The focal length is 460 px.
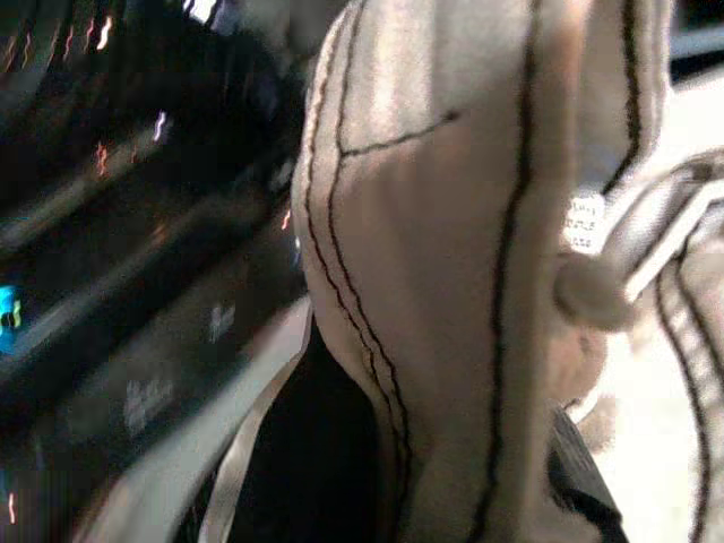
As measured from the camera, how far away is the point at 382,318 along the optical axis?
62 mm

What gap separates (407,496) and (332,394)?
0.054 ft

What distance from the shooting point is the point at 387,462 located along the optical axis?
2.43 inches

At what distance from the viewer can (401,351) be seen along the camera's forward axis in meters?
0.061

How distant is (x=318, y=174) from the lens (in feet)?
0.215

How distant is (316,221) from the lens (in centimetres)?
6.6

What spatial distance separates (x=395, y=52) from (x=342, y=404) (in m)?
0.047

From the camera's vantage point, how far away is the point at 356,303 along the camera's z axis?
64 mm

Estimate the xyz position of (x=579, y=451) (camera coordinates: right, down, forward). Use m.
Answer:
(0.031, 0.026, 0.066)

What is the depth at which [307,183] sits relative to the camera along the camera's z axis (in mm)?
67

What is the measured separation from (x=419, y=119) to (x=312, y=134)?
16 millimetres

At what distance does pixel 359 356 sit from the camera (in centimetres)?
6.5

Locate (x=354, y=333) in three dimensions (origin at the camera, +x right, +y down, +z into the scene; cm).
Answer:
(-0.2, 0.9, 6.5)

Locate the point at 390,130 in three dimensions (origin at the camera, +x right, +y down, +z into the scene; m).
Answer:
(0.003, -0.018, 0.060)

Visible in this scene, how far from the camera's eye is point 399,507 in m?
0.061
